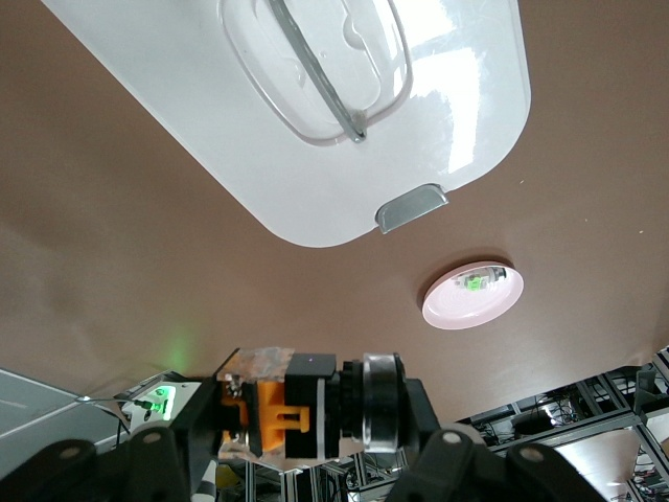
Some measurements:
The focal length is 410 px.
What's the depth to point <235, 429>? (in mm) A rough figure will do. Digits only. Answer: 135
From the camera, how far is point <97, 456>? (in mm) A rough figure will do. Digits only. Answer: 108
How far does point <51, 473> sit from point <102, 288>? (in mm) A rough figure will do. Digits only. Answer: 566
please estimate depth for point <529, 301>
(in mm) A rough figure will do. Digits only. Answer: 787
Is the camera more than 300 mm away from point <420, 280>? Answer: yep
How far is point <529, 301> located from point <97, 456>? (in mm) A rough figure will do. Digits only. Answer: 809
